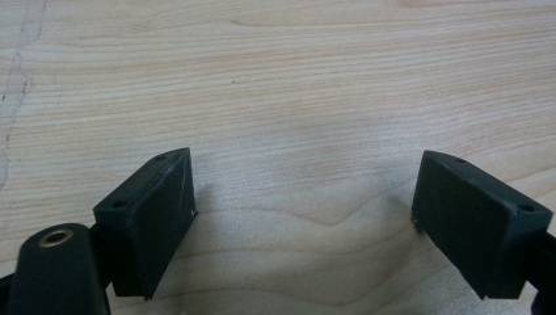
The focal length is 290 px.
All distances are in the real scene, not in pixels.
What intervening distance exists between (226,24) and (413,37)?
0.096 metres

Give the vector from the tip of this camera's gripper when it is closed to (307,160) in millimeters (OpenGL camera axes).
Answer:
(2, 6, -2)

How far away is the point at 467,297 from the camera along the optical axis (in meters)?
0.095

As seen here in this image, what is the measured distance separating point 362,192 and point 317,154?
0.023 metres

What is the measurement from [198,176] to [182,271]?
35 millimetres

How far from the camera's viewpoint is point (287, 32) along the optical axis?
145 mm

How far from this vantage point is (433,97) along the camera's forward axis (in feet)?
0.420

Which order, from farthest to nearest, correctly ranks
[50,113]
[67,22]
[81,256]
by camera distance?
[67,22], [50,113], [81,256]

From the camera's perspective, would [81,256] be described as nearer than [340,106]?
Yes

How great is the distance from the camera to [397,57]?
5.43 inches

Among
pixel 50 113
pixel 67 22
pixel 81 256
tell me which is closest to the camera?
pixel 81 256

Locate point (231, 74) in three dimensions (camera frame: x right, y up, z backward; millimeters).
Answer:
(-22, 39, -134)

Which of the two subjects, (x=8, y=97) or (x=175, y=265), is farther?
(x=8, y=97)

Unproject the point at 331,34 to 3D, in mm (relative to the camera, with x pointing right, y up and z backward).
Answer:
(27, 62, -144)

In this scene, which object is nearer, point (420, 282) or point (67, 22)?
point (420, 282)

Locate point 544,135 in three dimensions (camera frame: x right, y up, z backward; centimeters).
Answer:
(11.3, 0.9, -12.0)

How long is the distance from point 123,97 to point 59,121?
2.8cm

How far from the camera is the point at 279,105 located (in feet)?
0.415

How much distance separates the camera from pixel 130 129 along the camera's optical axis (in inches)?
4.79

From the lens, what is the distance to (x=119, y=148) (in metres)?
0.118

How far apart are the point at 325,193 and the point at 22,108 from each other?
0.454ft

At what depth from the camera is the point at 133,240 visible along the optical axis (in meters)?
0.063

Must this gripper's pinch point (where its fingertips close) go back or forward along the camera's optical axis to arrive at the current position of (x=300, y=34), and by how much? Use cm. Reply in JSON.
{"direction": "forward", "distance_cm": 3.1}

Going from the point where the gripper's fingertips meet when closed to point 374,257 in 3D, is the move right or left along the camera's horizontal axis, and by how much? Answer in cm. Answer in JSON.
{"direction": "right", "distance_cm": 2.4}

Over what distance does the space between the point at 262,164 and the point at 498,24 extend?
0.145 metres

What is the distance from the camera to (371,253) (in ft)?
0.330

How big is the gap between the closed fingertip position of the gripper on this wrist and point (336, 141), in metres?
0.021
